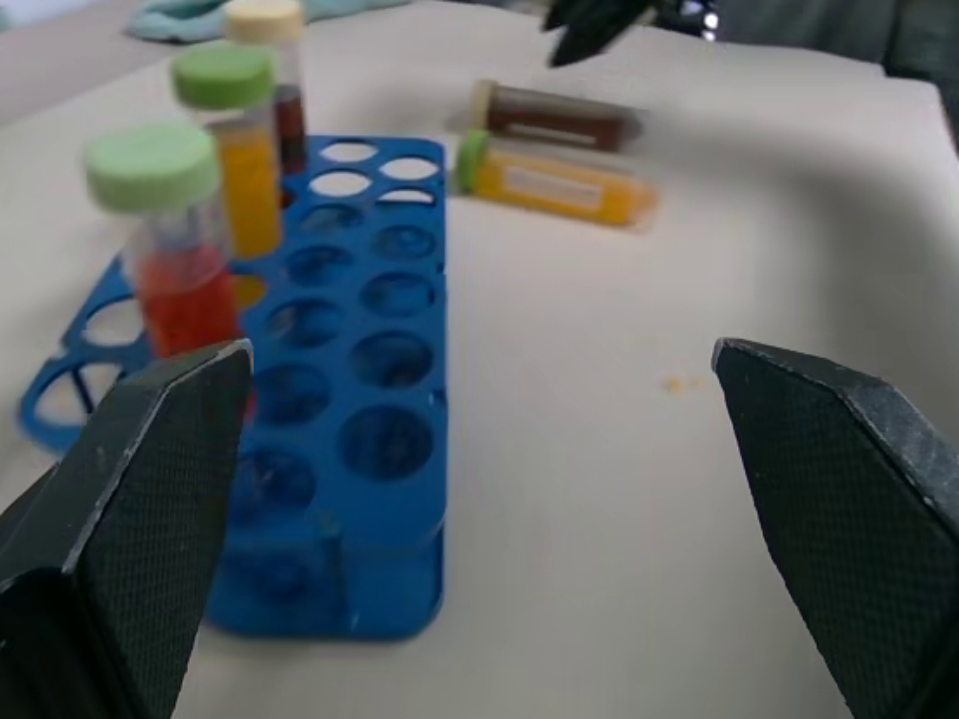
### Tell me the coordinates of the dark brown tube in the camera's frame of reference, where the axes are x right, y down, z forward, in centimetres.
(5.8, -12.6, 44.6)

